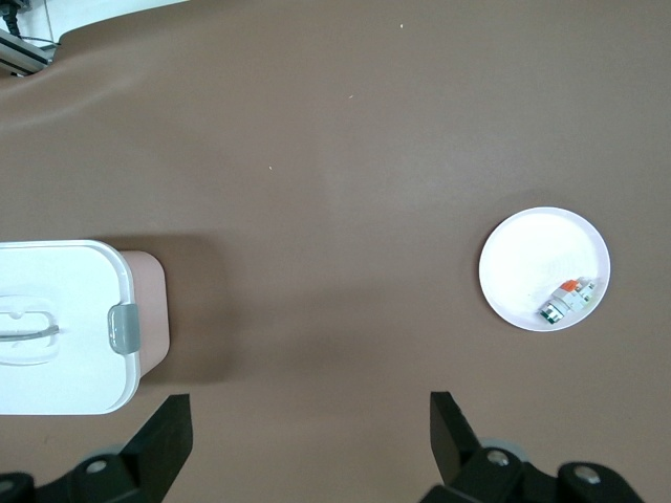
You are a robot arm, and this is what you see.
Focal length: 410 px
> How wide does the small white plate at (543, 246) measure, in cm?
Roughly 18.6 centimetres.
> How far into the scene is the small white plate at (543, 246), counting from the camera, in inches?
Roughly 23.8 inches.
